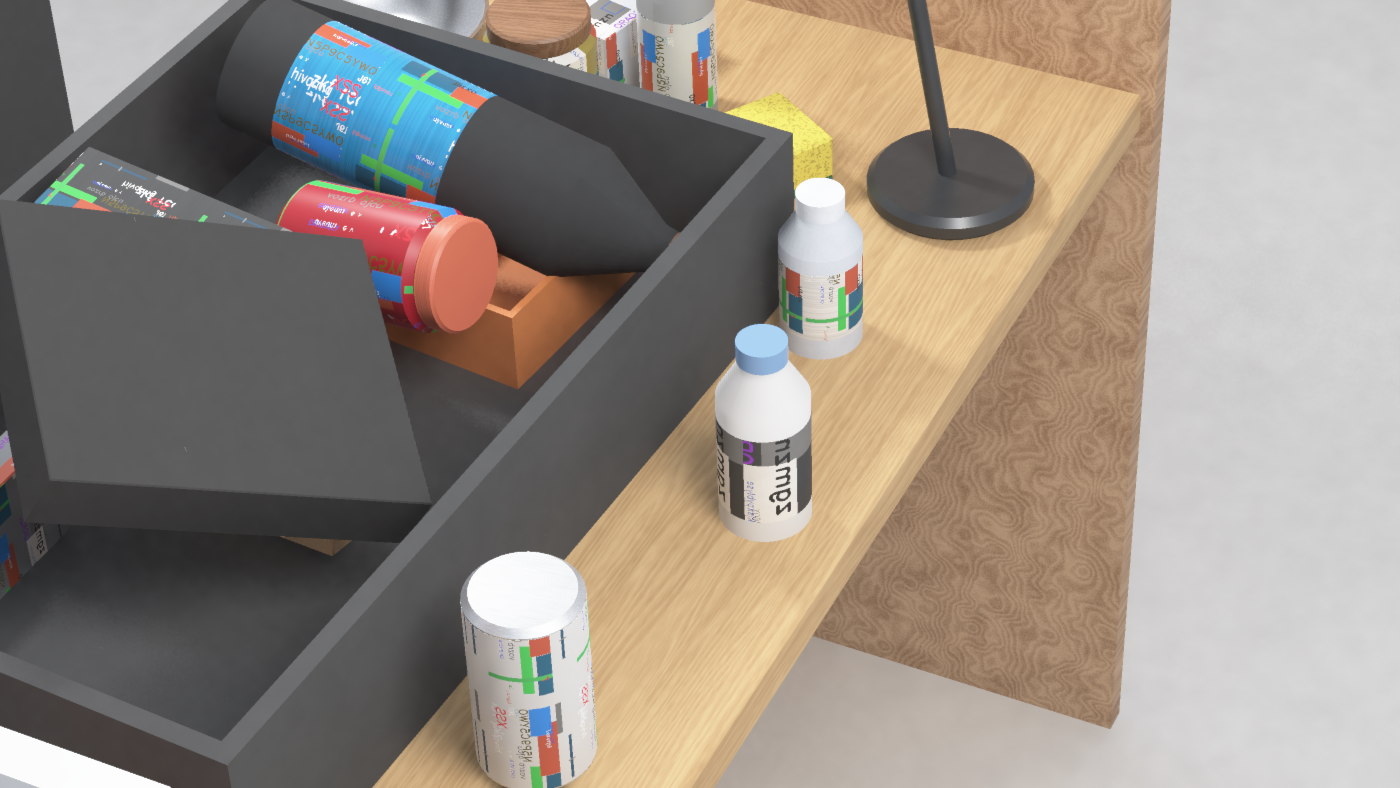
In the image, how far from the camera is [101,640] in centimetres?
186.8

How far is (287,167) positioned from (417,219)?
30.6cm

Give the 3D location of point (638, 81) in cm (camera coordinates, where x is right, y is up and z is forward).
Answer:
(-4.2, 21.5, 226.8)

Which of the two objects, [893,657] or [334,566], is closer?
[334,566]

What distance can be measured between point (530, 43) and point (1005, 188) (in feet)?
1.058

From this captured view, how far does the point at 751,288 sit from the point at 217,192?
1.281 feet

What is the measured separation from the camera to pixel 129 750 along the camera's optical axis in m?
1.666

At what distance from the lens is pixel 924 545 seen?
261.2cm

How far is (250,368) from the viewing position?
181.6 cm

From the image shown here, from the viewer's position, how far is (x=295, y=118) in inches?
79.58

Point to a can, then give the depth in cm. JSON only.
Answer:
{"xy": [529, 670], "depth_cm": 170.8}

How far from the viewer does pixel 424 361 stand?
6.728ft

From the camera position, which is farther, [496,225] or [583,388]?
[496,225]

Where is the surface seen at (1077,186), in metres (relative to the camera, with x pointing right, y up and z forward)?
(0.249, 0.137, 2.175)

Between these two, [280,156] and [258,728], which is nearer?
[258,728]

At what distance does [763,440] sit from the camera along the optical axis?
6.131 ft

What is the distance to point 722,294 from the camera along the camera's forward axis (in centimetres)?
200.2

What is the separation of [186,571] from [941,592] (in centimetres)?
87.8
